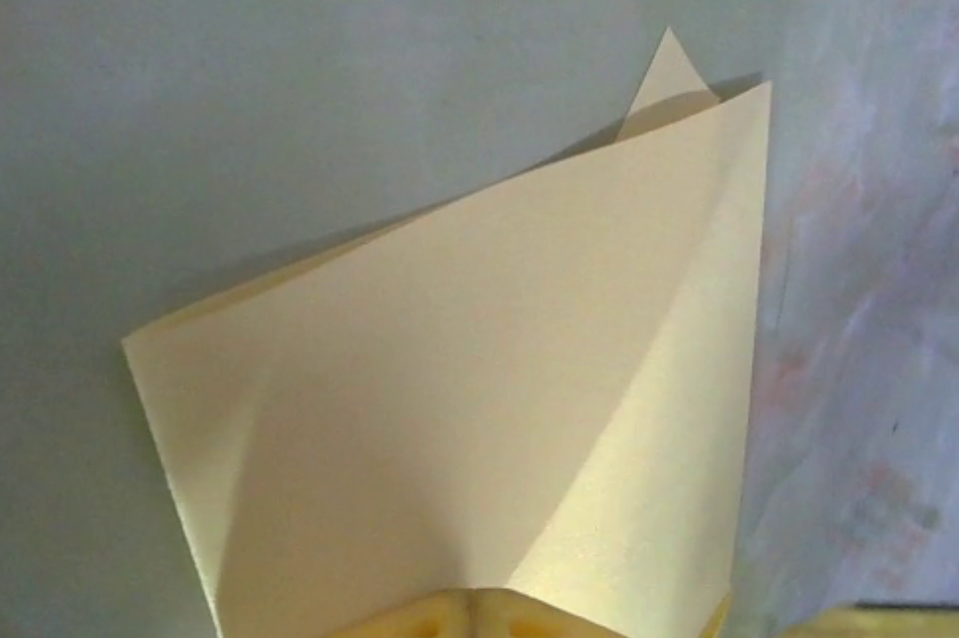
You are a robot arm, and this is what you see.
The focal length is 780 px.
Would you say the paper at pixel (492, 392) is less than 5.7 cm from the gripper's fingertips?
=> yes
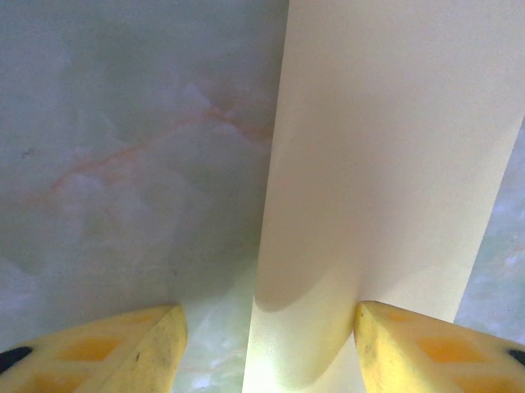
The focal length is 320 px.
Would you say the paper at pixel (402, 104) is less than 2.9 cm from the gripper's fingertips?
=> no
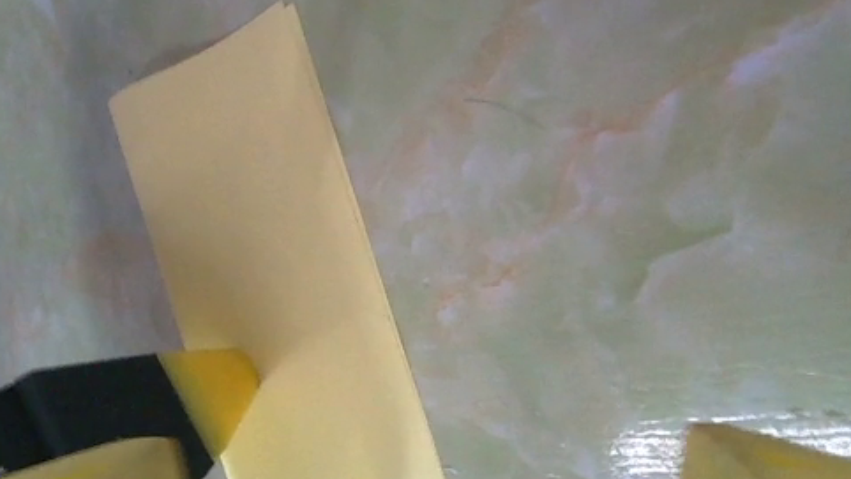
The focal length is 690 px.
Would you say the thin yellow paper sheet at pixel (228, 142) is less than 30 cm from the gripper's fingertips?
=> yes
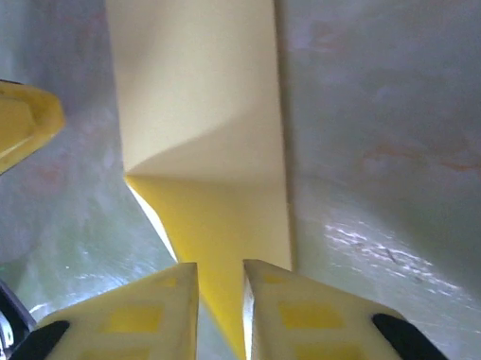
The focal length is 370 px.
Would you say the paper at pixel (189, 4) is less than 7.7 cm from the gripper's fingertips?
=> no
